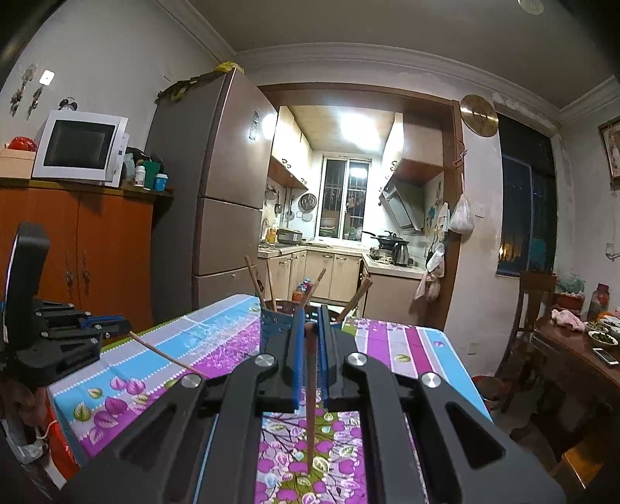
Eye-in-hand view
The spot at [153, 235] sits 104.6 centimetres from the camera.
Weighing the spot at [127, 206] against the holder at [277, 324] for camera distance, the nearer is the holder at [277, 324].
Of the spot at [118, 160] and the spot at [484, 141], the lower depth value goes to the spot at [118, 160].
In terms of distance to the camera, between the spot at [405, 320] and the spot at [347, 320] the larger belongs to the spot at [405, 320].
The spot at [313, 227] is at a depth of 374.5 centimetres.
Straight-line distance, the holder at [277, 324] to the spot at [118, 160]: 94.8 centimetres.
